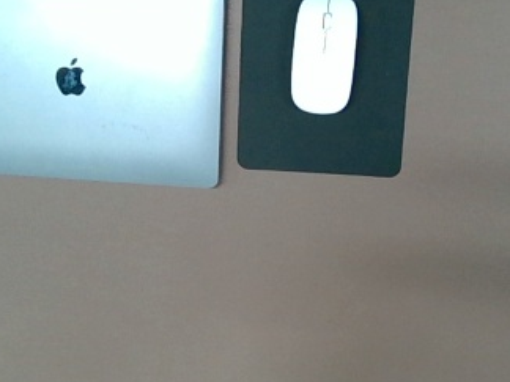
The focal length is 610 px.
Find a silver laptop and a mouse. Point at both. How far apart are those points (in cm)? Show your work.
Silver laptop: pixel (70, 69), depth ≈ 60.1 cm
Mouse: pixel (325, 43), depth ≈ 57.3 cm
Offset in the image plane ≈ 25.1 cm
Depth offset = 60.1 - 57.3 = 2.8 cm
Distance = √(offset in the image plane² + depth offset²) = √(25.1² + 2.8²) = 25.3 cm
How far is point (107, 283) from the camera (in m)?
0.651
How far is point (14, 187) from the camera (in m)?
0.634
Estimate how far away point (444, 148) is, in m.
0.605
